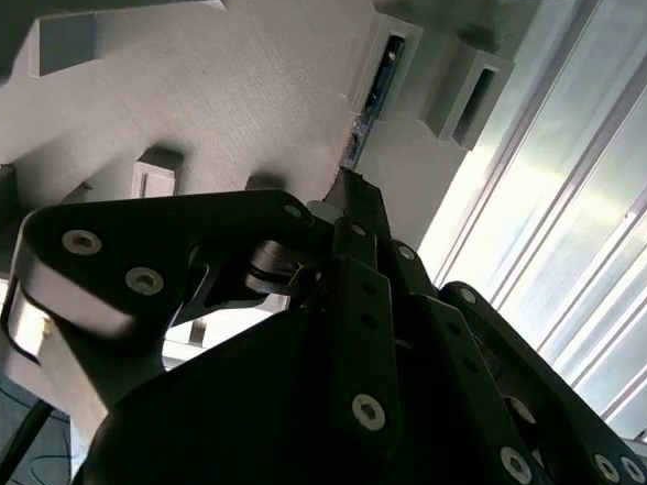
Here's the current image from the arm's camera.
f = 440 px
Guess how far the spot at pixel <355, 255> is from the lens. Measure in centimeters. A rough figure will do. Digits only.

11

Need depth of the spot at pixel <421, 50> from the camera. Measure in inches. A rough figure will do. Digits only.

7

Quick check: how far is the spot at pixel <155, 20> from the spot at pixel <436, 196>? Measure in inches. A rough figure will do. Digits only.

6

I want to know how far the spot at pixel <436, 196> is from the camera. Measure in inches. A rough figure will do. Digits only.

8

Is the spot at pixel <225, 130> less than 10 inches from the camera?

yes

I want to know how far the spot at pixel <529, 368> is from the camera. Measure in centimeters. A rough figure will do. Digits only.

10

